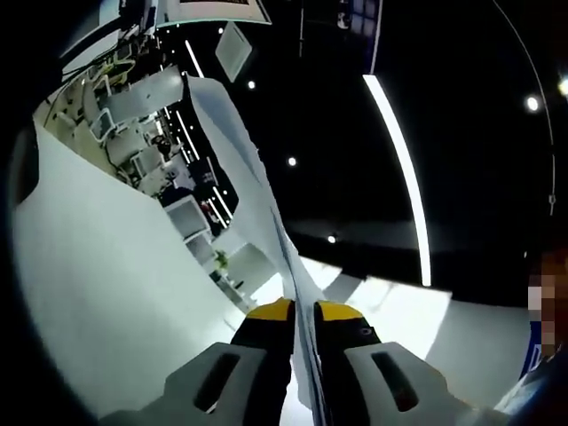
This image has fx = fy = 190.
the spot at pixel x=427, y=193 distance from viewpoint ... 78.5 in
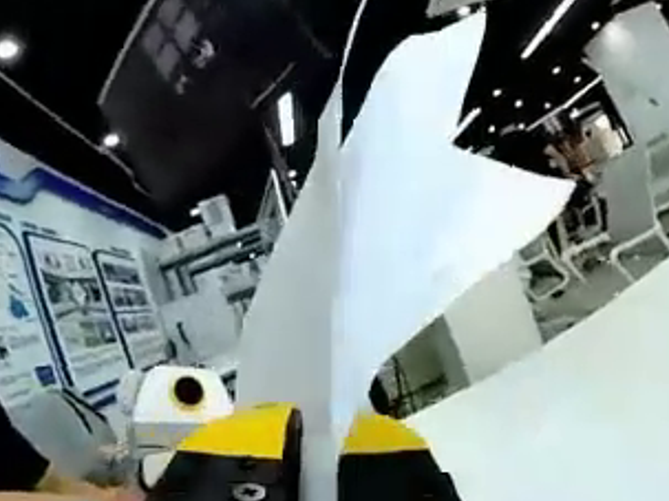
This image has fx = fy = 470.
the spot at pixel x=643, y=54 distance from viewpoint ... 185.4 in
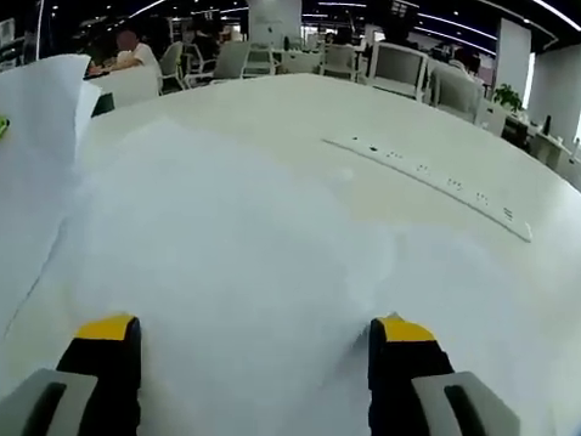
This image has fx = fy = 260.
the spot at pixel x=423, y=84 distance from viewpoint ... 68.6 in
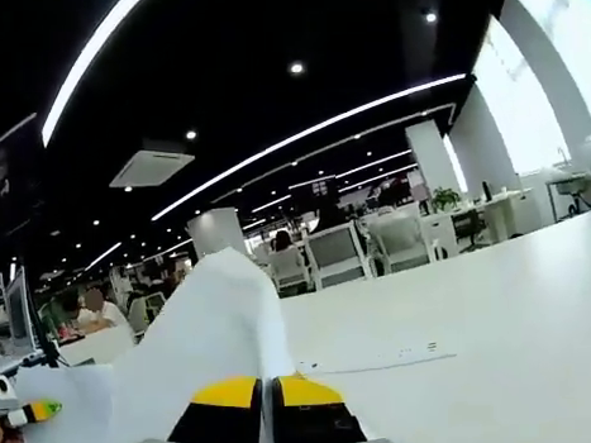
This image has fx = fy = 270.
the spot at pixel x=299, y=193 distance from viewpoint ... 120.0 in
